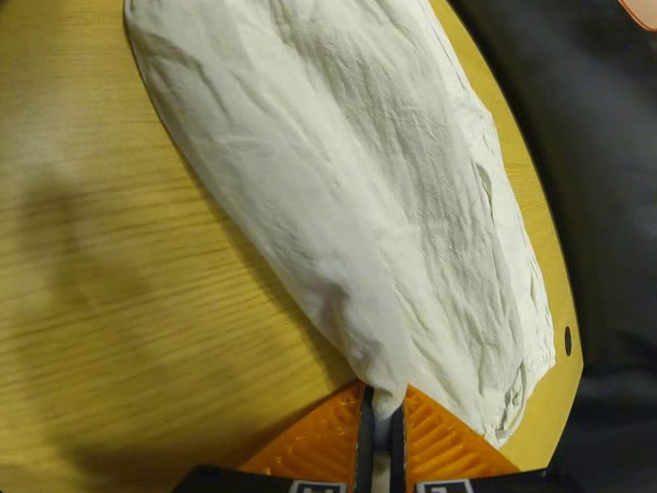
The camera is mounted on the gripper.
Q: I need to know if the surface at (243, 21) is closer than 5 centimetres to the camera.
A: Nope.
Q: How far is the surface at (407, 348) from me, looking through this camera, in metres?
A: 0.136 metres.
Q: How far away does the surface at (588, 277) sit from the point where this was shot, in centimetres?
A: 52.9 centimetres.
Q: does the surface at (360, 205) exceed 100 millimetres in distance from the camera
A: Yep.
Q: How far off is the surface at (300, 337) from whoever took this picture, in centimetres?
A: 12.6 centimetres.
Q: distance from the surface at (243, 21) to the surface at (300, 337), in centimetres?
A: 16.1 centimetres.
